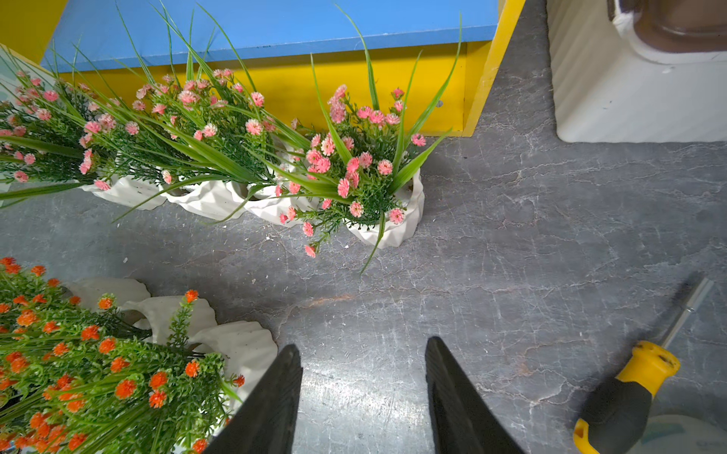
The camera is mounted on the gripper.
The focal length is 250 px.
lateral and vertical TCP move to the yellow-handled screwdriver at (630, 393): right by 9in and down by 5in
